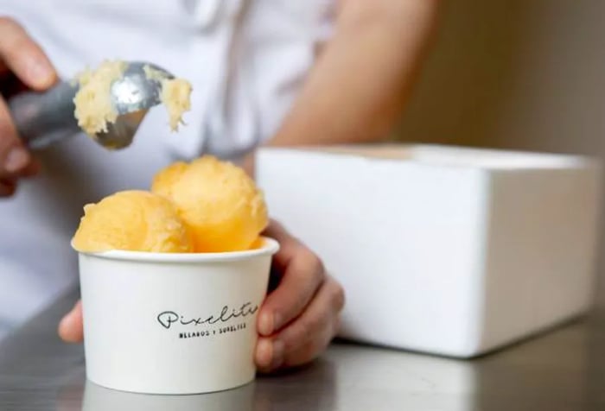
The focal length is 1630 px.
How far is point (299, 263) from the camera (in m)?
0.863
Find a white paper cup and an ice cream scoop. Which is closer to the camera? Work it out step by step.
White paper cup: pixel (172, 318), depth ≈ 78.2 cm
Ice cream scoop: pixel (62, 108), depth ≈ 86.2 cm
Depths: 78.2 < 86.2
Closer to the camera: white paper cup
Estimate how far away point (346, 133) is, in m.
1.144
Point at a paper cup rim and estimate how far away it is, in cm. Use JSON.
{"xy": [187, 257], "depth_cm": 76.8}
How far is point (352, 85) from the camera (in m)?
1.141
